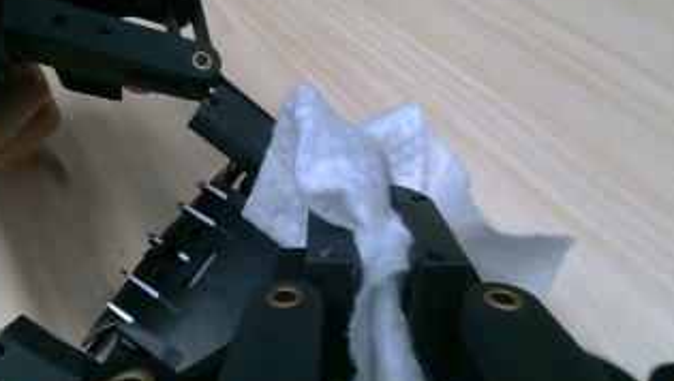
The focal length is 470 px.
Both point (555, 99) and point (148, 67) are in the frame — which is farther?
point (555, 99)

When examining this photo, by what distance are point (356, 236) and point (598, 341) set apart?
0.096 meters

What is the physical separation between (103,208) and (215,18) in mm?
118

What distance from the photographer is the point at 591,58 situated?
201 mm

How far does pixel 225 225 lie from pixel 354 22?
15.4cm

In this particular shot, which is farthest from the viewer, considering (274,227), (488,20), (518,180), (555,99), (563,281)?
(488,20)

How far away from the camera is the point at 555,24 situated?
0.706ft

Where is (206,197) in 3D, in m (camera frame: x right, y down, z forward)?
(-0.033, 0.002, 0.115)

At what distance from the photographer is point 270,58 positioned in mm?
218

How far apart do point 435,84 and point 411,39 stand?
31mm

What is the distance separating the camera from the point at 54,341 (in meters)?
0.102

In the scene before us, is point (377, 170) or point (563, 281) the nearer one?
point (377, 170)

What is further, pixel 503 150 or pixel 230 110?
pixel 503 150

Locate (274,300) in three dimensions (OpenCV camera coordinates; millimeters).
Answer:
(-9, 16, 68)

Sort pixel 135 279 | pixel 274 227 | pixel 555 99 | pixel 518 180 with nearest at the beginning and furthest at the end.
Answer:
1. pixel 274 227
2. pixel 135 279
3. pixel 518 180
4. pixel 555 99

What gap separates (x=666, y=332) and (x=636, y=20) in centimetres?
14.5

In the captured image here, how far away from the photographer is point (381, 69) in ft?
0.682

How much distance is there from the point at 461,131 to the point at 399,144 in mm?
93

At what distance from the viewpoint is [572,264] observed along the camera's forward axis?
15.1cm

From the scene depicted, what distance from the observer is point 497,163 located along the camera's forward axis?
0.175 metres

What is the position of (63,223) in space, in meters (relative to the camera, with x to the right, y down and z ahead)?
(-0.105, 0.013, 0.174)

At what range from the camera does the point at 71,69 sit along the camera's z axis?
111 mm

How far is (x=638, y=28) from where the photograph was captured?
0.688 feet
